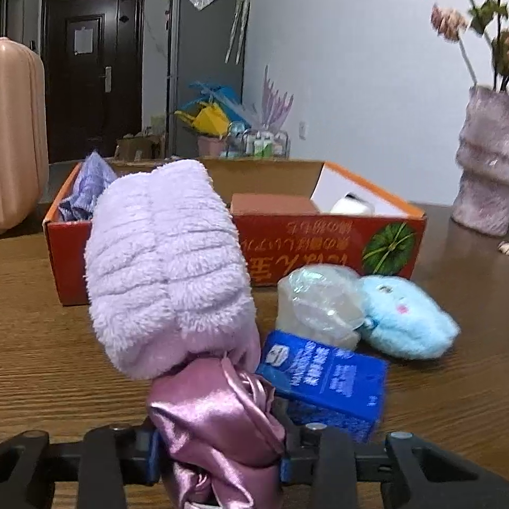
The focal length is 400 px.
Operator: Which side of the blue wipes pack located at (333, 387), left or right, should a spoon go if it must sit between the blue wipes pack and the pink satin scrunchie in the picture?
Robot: left
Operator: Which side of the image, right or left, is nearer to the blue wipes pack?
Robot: right
